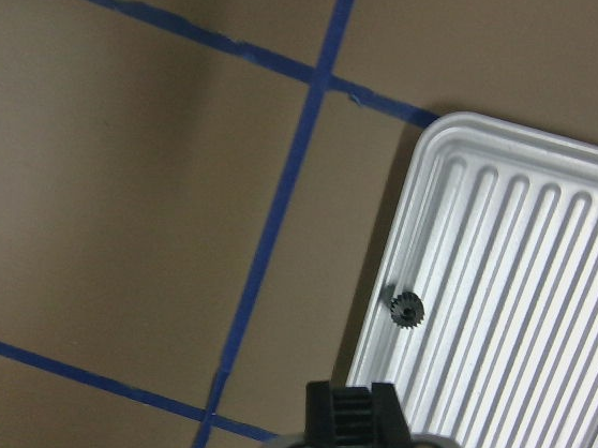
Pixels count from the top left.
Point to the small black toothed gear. (x=404, y=308)
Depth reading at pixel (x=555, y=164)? Somewhere near 295mm.
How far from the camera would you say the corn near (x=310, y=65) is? I can't tell, because I don't see any corn.
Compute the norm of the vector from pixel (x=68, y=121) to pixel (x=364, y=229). My estimate is 195mm.
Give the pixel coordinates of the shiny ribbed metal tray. (x=440, y=138)
